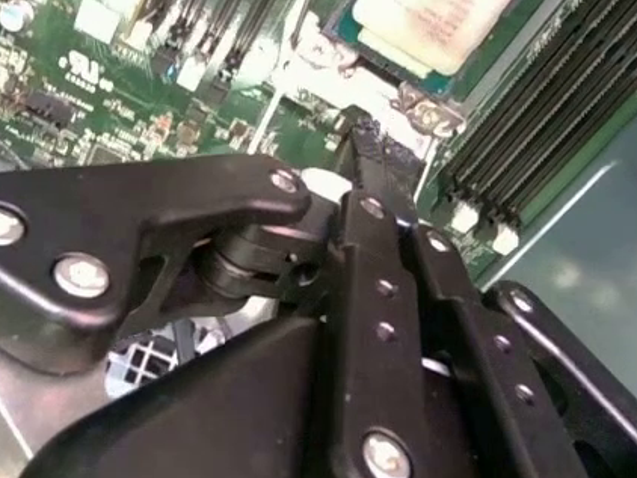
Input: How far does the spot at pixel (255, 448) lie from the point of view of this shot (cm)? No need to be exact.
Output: 7 centimetres.
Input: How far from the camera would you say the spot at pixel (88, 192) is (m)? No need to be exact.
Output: 0.08 metres.
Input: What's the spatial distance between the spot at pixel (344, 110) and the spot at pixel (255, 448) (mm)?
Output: 171 millimetres.
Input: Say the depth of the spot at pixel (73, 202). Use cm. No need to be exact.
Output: 8 centimetres.
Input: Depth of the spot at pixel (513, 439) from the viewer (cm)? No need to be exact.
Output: 8 centimetres.
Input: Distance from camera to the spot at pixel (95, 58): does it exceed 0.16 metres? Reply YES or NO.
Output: YES.
